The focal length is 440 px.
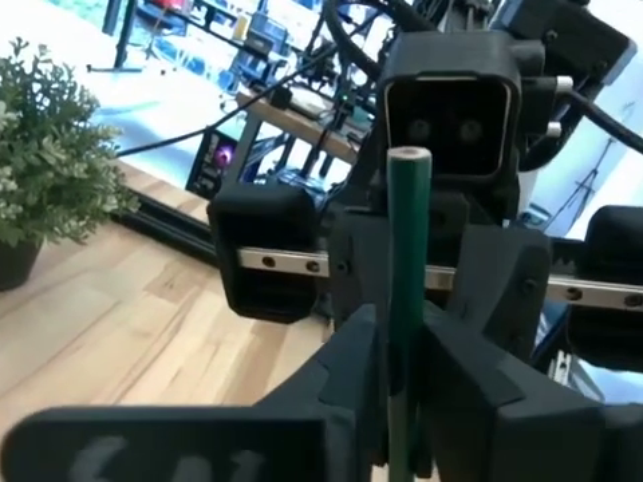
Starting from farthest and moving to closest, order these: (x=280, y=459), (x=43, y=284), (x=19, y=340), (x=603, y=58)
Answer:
(x=43, y=284), (x=19, y=340), (x=603, y=58), (x=280, y=459)

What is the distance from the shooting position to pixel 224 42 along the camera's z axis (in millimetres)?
3710

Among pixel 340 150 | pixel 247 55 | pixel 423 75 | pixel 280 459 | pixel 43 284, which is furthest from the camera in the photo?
pixel 247 55

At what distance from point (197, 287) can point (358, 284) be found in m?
0.447

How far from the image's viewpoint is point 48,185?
1.173ft

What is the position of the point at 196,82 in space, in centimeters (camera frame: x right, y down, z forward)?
(-109.1, -139.1, 390.0)

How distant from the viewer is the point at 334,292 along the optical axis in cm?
16.5

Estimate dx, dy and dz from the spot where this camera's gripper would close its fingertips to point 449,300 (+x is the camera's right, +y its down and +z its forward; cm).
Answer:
(2.3, -0.1, 2.8)

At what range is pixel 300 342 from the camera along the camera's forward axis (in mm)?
556

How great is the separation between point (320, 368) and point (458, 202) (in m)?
0.111

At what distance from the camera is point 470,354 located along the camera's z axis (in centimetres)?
7.3

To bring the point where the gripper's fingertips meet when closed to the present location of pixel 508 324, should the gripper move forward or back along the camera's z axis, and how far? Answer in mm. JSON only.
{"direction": "forward", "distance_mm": 33}

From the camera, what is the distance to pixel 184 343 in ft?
1.548

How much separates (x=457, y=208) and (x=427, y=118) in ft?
0.115

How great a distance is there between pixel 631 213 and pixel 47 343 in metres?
0.450

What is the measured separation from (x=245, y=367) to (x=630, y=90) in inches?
183.36

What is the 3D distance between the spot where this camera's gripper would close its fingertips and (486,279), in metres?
0.045

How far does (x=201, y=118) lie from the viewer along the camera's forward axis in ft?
12.124

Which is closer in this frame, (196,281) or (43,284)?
(43,284)

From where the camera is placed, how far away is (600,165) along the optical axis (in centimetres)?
382.2

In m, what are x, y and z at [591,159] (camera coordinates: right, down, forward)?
(2.504, -0.753, 3.848)

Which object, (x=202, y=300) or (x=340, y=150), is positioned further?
(x=340, y=150)

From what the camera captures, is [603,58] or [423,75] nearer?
[423,75]

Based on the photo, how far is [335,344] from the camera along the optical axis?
7.9cm

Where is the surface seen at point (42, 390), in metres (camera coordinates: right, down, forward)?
(-0.225, 0.121, 0.363)

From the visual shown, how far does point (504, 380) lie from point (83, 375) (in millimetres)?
413

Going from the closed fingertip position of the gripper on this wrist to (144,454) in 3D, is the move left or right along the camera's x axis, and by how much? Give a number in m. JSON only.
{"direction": "left", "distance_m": 0.033}
